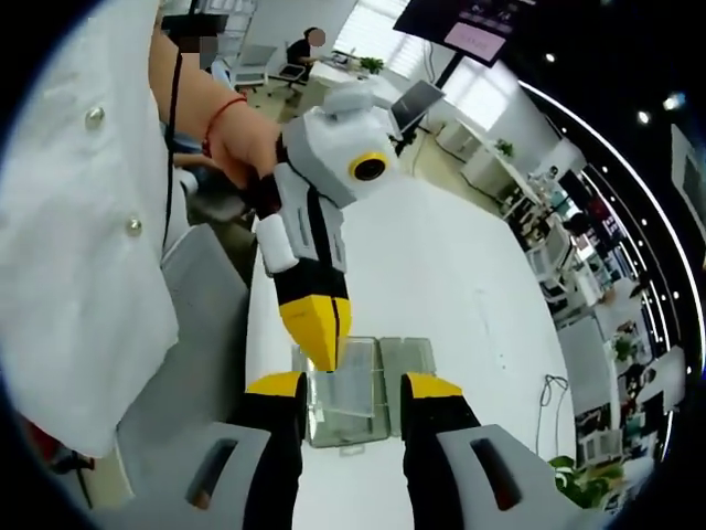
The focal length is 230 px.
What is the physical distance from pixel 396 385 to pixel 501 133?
5.950m

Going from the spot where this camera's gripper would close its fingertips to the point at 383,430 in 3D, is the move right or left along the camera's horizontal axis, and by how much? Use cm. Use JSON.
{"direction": "right", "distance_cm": 3.9}

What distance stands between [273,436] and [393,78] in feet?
16.956

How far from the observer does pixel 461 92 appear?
3.417 meters

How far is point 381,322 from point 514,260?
2.648 feet

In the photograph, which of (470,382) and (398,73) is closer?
(470,382)

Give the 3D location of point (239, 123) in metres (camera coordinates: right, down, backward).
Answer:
(-0.088, -0.115, -0.140)

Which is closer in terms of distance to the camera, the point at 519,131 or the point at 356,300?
the point at 356,300

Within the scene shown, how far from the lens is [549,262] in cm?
155.9

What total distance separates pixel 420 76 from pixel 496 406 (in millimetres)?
5140

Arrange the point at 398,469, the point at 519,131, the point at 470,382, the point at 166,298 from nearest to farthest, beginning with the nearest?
the point at 166,298 < the point at 398,469 < the point at 470,382 < the point at 519,131

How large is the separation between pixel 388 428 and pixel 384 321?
0.198 meters

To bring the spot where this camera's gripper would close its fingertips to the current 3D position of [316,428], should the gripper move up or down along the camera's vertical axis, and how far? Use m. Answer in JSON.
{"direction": "down", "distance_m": 0.155}

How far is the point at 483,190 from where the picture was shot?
11.466 ft

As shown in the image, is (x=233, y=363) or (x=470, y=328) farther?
(x=470, y=328)

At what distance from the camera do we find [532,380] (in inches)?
19.94

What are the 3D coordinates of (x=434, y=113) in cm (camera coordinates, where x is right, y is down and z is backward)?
(169.9, -332.0, -390.4)

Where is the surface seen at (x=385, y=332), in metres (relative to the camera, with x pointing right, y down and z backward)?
(0.058, 0.113, -0.413)

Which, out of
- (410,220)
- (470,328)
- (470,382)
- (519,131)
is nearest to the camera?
(470,382)

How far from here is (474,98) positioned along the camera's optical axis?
136.40 inches

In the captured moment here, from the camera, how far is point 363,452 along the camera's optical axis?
0.278 metres

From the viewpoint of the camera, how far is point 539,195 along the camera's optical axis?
292.4 centimetres

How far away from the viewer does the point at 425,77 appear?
10.777ft

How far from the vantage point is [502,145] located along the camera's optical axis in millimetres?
3135

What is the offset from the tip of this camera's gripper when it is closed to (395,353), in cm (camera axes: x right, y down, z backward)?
(6.5, 7.6, -24.0)

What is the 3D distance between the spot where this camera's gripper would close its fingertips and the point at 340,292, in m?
0.059

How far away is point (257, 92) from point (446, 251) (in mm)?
3610
